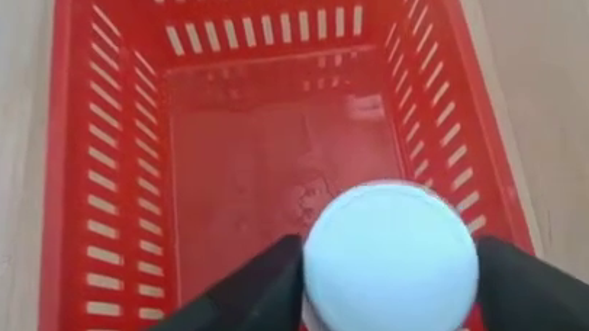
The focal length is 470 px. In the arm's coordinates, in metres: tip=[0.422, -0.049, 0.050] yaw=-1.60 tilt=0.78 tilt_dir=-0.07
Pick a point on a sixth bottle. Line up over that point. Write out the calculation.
Sixth bottle: pixel (390, 272)
Going straight down, the gripper lands at: (388, 270)
Offset right in the image ≈ -0.002 m
Offset up in the image ≈ -0.005 m
Image right, in the arm's axes = (cos(yaw), sin(yaw)) = (cos(-1.60), sin(-1.60)) = (-0.029, -1.000)
Image up, in the arm's axes = (-sin(yaw), cos(yaw)) = (1.000, -0.029)
Move = offset right × image right + offset up × image up = -0.002 × (-0.029, -1.000) + (-0.005) × (1.000, -0.029) = (-0.005, 0.002) m
Goal = tip + move = (0.422, -0.049) + (-0.005, 0.002) = (0.417, -0.047) m
Distance to move = √((-0.005)² + 0.002²) = 0.005 m
Already lined up (within 0.02 m)? 0.005 < 0.02, so yes
